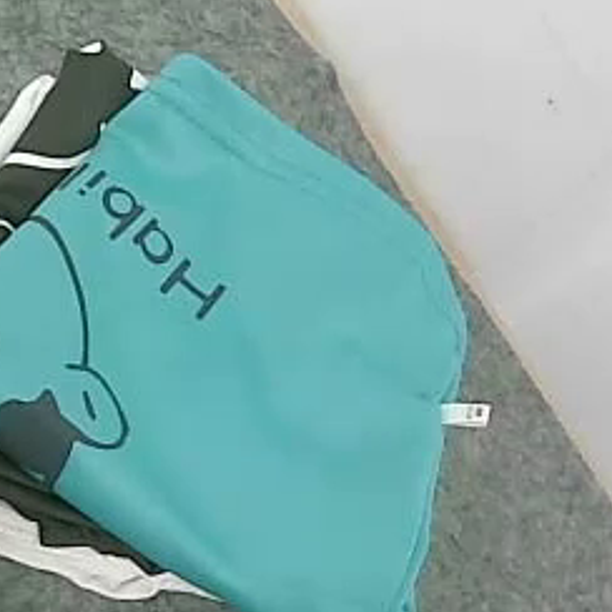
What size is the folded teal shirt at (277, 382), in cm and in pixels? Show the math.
Real span ≈ 13.9 cm
Edge pixels: (38, 209), (430, 492)
Span in pixels = √((430 - 38)² + (492 - 209)²) = 483 px
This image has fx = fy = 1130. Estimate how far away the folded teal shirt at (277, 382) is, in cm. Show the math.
Depth = focal length · real span / span in pixels = 1130 · 13.9 / 483 = 32.5 cm
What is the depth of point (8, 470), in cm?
29.8
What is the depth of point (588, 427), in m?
0.53
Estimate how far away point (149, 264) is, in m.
0.33
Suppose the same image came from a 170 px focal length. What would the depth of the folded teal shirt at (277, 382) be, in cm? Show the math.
Depth = focal length · real span / span in pixels = 170 · 13.9 / 483 = 4.9 cm
